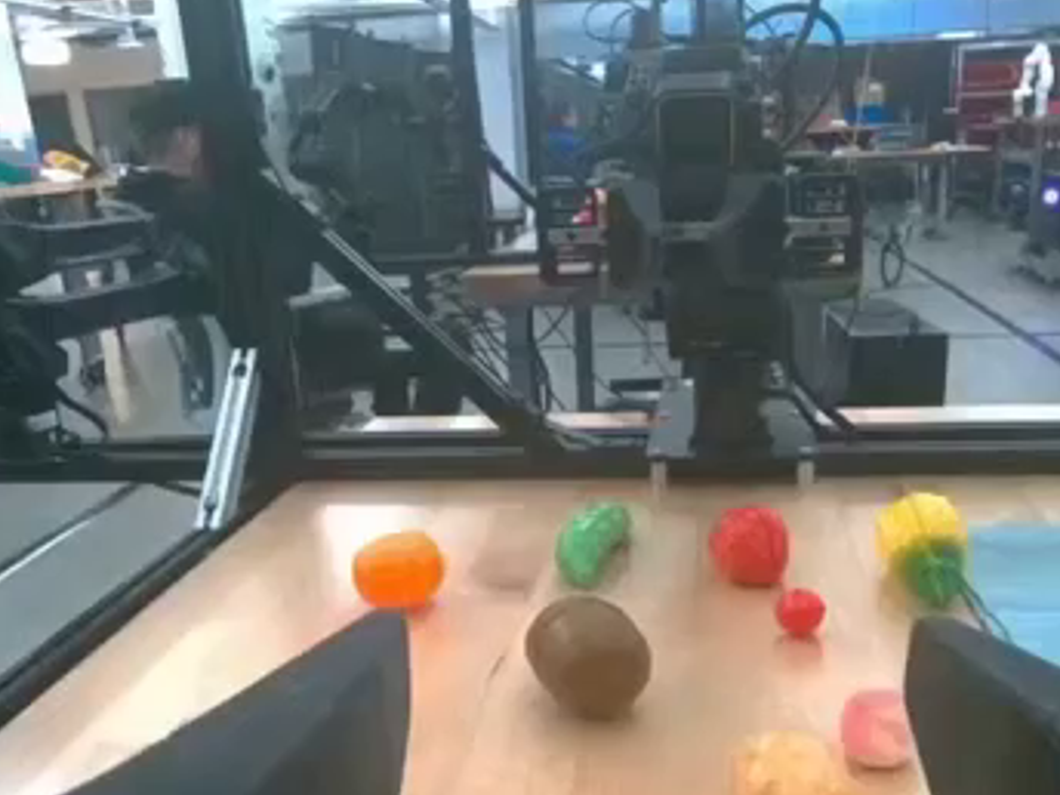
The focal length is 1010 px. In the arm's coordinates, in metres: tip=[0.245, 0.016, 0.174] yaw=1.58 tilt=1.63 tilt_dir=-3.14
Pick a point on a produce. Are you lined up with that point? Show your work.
Produce: pixel (583, 660)
Where the gripper would land if it went straight down: below the picture
Offset right in the picture ≈ -0.012 m
Offset up in the picture ≈ 0.302 m
Picture right, in the arm's axes = (cos(yaw), sin(yaw)) = (cos(1.58), sin(1.58)) = (-0.009, 1.000)
Picture up, in the arm's axes = (-sin(yaw), cos(yaw)) = (-1.000, -0.009)
Move = offset right · picture right + offset up · picture up = -0.012 · (-0.009, 1.000) + 0.302 · (-1.000, -0.009) = (-0.302, -0.015) m
Goal = tip + move = (0.245, 0.016) + (-0.302, -0.015) = (-0.057, 0.001) m
Length of the move = √((-0.302)² + (-0.015)²) = 0.302 m
Lined up (within 0.02 m)? 0.302 ≥ 0.02, so no
